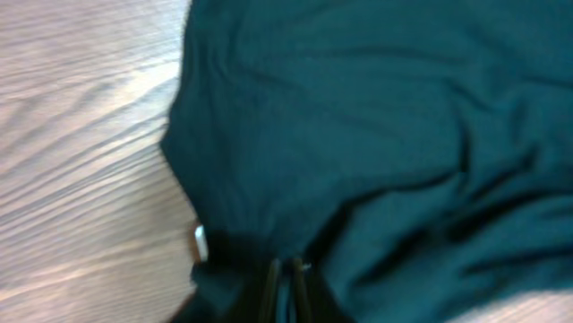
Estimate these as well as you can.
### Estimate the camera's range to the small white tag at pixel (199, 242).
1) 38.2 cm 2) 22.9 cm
2

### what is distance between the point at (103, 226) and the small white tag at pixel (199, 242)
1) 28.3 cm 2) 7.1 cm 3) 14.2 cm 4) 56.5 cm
2

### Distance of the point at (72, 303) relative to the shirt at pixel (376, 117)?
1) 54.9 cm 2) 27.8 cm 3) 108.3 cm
2

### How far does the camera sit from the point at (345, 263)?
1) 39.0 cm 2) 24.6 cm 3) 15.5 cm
2

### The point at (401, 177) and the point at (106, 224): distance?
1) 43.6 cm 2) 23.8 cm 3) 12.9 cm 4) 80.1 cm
2

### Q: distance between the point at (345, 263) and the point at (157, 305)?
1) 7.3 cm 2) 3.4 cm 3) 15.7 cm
3

